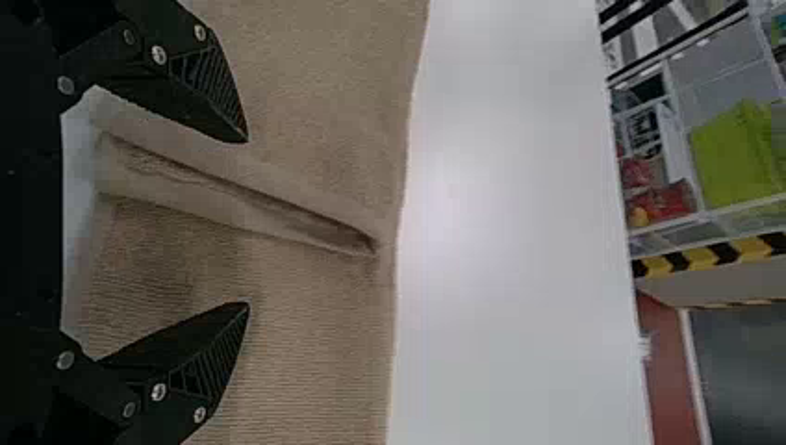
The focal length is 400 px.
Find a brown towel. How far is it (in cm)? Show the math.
Pixel: (254, 223)
Edges: (100, 201), (395, 229)
Span in pixels = √((395 − 100)² + (229 − 201)²) = 296 px
Real span ≈ 16.1 cm
Depth = focal length × real span / span in pixels = 400 × 16.1 / 296 = 21.8 cm
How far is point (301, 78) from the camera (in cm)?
25.9
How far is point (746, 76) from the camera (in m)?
1.689
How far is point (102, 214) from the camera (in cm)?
18.2
